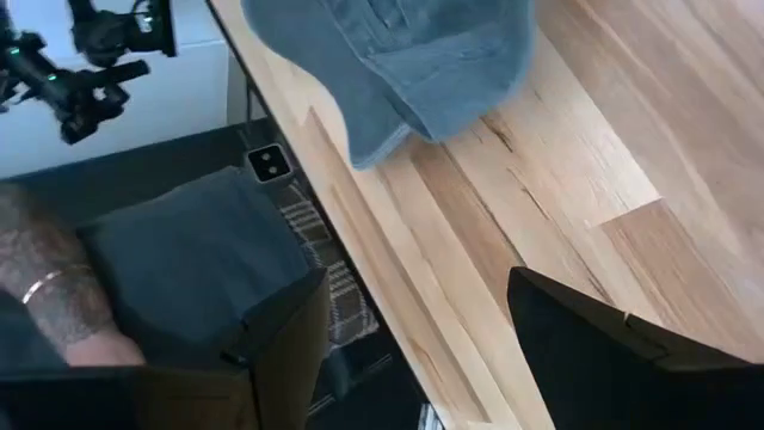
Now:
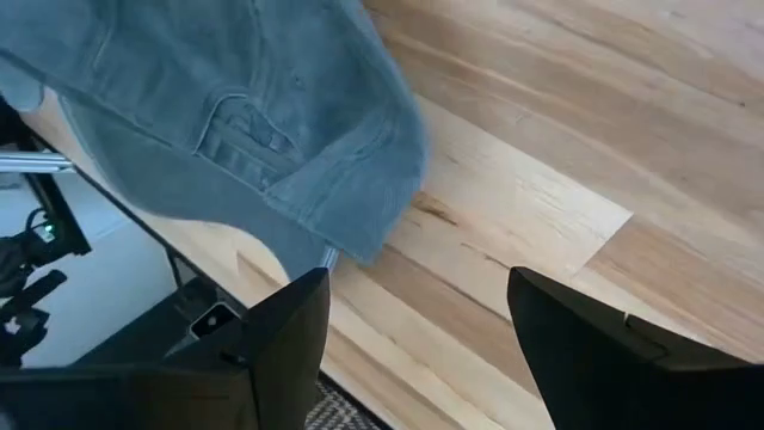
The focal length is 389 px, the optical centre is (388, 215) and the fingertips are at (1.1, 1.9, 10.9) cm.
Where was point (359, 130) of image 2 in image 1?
[473, 35]
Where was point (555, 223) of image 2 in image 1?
[593, 180]
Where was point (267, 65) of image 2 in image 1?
out of view
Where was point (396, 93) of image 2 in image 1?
[519, 16]
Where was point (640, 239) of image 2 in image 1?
[655, 220]
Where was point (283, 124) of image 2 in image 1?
[405, 3]
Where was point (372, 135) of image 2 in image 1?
[481, 43]
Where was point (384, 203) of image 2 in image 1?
[467, 102]
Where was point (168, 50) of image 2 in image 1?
out of view
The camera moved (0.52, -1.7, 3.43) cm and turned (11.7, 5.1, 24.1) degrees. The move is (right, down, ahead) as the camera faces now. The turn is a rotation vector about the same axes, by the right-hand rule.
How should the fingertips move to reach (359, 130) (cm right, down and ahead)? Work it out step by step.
In image 1: (473, 35)
Lens distortion: small, but the point shifts too little to triangulate reliably
Depth by eye ≈ 16.7 cm
Right of the camera = (x − centre x) × depth / focal length = (359 − 388) × 16.7 / 389 = -1.2 cm
Down from the camera = (y − centre y) × depth / focal length = (130 − 215) × 16.7 / 389 = -3.6 cm
From the fingertips = (right, down, depth) − fingertips = (-1.2, -3.6, 16.7) − (1.1, 1.9, 10.9) = (-2.3, -5.5, 5.8) cm
Would closing now pinch that exact spot? no
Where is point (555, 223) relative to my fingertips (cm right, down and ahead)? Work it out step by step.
In image 1: (593, 180)
Lens distortion: small
With the camera's turn undone = (593, 180) rotated by (-11.7, -5.1, -24.1) degrees = (534, 188)
Disparity in y = 188 − 223 = -35 px
Pixels from centre = 188 − 215 = -27 px
Depth = (focal length × move down − pixels from centre × move ahead) / disparity = (389 × (-1.7) − (-27) × 3.43) / (-35) = (-661.3 − (-92.61)) / (-35) = -568.69 / (-35) = 16.2 cm
Right of the camera = (x − centre x) × depth / focal length = (555 − 388) × 16.2 / 389 = 7.0 cm
Down from the camera = (y − centre y) × depth / focal length = (223 − 215) × 16.2 / 389 = 0.3 cm
From the fingertips = (right, down, depth) − fingertips = (7.0, 0.3, 16.2) − (1.1, 1.9, 10.9) = (5.9, -1.6, 5.3) cm
Would closing now pinch that exact spot? no
